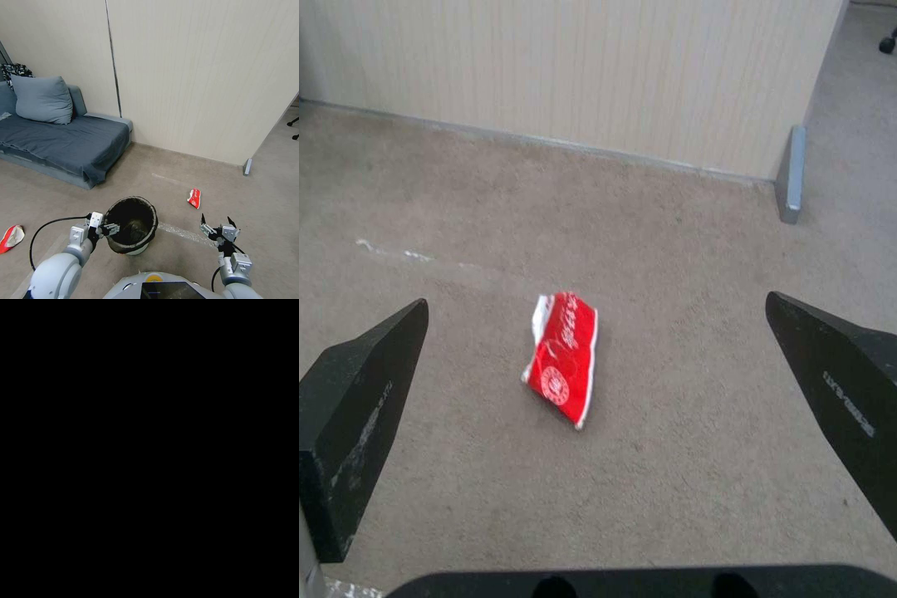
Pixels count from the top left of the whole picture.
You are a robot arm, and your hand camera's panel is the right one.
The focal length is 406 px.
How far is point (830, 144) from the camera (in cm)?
115.5
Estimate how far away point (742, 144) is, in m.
0.935
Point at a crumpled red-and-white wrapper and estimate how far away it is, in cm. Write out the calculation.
Pixel: (563, 356)
Endpoints: (553, 405), (573, 294)
Size in pixels = √((573 − 553)² + (405 − 294)²) = 113 px
Real size ≈ 15.1 cm
Distance from the camera = focal length × real size ÷ size in pixels = 406 × 15.1 ÷ 113 = 54.3 cm
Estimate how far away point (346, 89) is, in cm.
100.9
